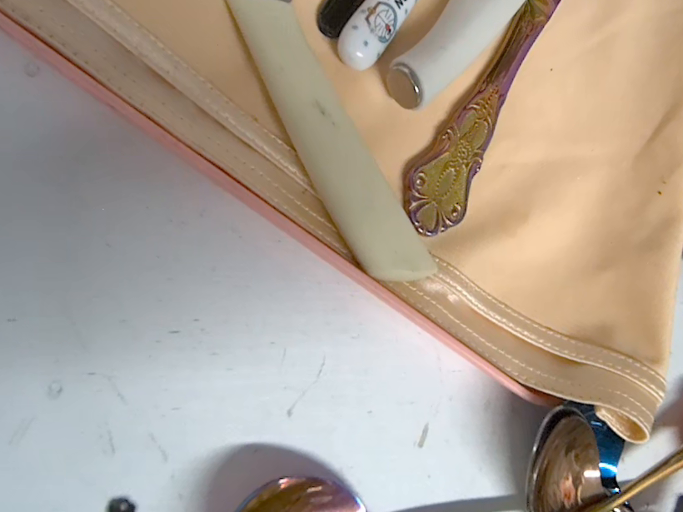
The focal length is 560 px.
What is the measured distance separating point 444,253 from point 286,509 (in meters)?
0.094

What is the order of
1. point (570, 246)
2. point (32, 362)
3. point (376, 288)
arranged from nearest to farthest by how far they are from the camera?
point (32, 362) → point (376, 288) → point (570, 246)

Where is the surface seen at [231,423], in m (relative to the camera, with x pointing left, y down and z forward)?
(0.032, 0.047, 0.180)

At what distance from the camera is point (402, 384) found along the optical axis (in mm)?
204

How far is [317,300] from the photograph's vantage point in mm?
193

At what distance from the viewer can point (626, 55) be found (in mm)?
248

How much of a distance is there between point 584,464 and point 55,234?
0.190m

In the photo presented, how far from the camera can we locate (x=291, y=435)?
187 millimetres

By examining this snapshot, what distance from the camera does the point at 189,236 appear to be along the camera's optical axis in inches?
7.00

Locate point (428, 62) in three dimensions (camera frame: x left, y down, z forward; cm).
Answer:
(-3.1, -6.3, 18.9)

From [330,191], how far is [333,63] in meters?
0.045

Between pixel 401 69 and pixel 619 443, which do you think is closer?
pixel 401 69

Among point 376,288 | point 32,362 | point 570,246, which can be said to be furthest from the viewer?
point 570,246

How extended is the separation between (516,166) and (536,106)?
29 millimetres

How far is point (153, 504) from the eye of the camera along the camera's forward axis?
171 millimetres

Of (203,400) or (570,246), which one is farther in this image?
(570,246)

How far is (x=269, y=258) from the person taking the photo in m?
0.187

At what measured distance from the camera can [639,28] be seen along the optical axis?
0.824ft

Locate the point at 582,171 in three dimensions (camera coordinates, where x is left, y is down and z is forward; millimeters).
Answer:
(-107, -35, 235)

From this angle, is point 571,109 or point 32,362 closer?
point 32,362

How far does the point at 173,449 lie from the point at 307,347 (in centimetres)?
4.7

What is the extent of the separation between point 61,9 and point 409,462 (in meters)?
0.171

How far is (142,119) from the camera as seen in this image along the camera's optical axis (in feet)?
0.549
